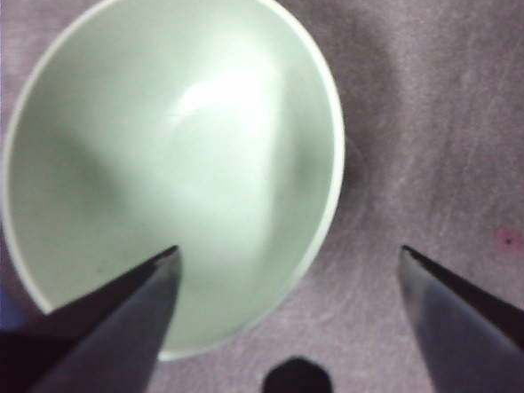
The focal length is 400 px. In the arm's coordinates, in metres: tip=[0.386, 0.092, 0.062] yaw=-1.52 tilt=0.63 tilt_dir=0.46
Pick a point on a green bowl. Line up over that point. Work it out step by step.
Green bowl: at (170, 161)
Spot straight below the gripper: (295, 256)
Offset right in the image ≈ -0.079 m
Offset up in the image ≈ 0.048 m
Image right, in the arm's axes = (cos(yaw), sin(yaw)) = (cos(-1.52), sin(-1.52)) = (0.051, -0.999)
Image up, in the arm's axes = (-sin(yaw), cos(yaw)) = (0.999, 0.051)
Move = offset right × image right + offset up × image up = -0.079 × (0.051, -0.999) + 0.048 × (0.999, 0.051) = (0.044, 0.081) m
Goal = tip + move = (0.386, 0.092) + (0.044, 0.081) = (0.430, 0.173) m
Length of the move = √(0.044² + 0.081²) = 0.092 m
Already lined up (within 0.02 m)? 0.092 ≥ 0.02, so no
